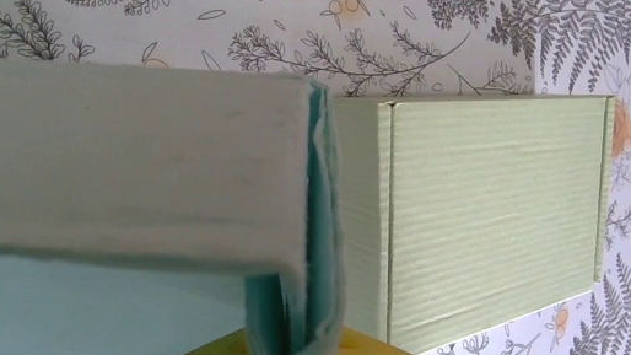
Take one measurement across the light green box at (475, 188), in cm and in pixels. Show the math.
Actual size: about 9.9 cm
Edge pixels: (474, 98), (477, 330)
Apparent size = sqrt((477 - 474)^2 + (330 - 98)^2) = 232 px
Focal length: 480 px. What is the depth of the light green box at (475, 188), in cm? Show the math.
Depth = focal length * actual size / apparent size = 480 * 9.9 / 232 = 20.5 cm
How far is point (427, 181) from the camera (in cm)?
18.0
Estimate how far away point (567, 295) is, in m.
0.237
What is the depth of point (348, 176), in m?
0.187
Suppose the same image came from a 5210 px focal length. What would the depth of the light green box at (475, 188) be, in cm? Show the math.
Depth = focal length * actual size / apparent size = 5210 * 9.9 / 232 = 222.3 cm
